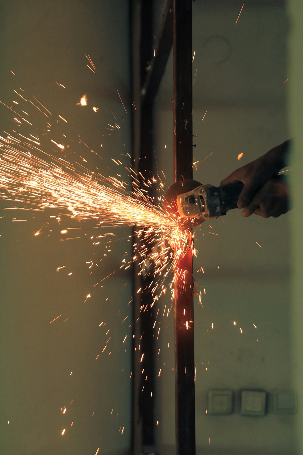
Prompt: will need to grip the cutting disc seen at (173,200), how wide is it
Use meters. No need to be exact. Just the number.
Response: 0.12

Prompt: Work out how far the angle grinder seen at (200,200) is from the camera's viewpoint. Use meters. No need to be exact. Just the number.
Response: 0.92

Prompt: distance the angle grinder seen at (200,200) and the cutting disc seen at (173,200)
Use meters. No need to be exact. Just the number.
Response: 0.13

